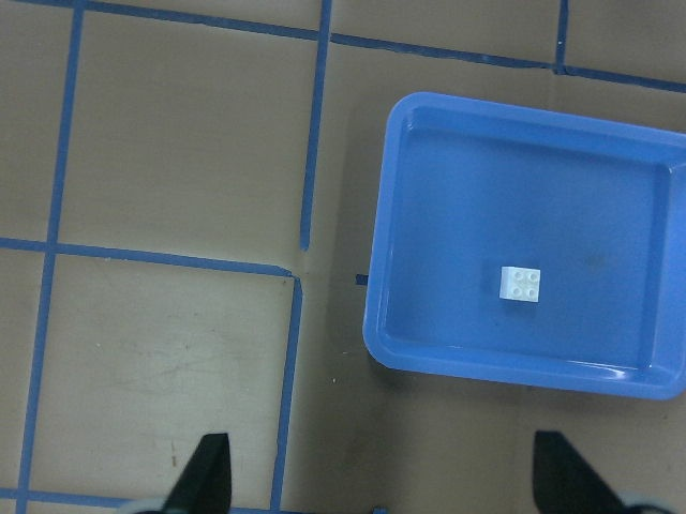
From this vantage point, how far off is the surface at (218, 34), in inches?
19.5 inches

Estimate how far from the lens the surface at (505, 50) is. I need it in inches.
20.3 inches

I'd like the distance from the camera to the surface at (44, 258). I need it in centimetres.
48.0 centimetres

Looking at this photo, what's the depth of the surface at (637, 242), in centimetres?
52.1 centimetres

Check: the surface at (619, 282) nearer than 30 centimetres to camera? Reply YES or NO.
NO

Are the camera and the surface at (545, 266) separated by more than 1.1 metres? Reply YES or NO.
NO

